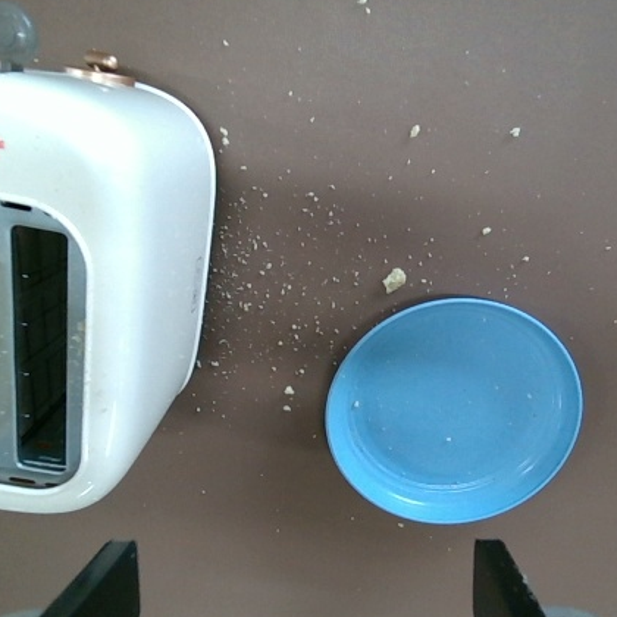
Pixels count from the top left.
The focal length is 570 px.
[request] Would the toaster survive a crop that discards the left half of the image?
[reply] no
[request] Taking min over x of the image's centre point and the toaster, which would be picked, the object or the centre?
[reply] the object
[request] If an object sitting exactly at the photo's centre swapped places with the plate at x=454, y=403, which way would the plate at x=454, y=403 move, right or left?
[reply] left
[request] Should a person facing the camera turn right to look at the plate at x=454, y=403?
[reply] no
